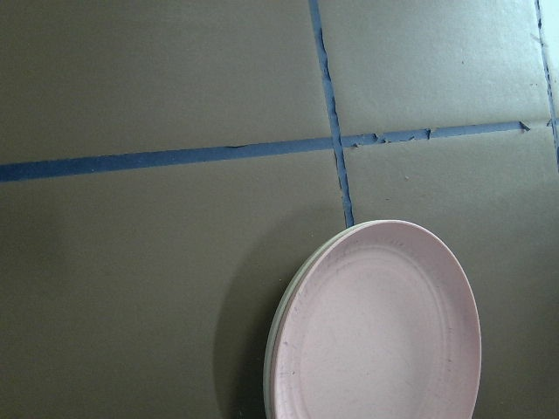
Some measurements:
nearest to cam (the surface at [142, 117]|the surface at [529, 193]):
surface at [142, 117]
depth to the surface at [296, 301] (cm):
27.2
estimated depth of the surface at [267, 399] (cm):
27.1
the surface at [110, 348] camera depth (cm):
24.9
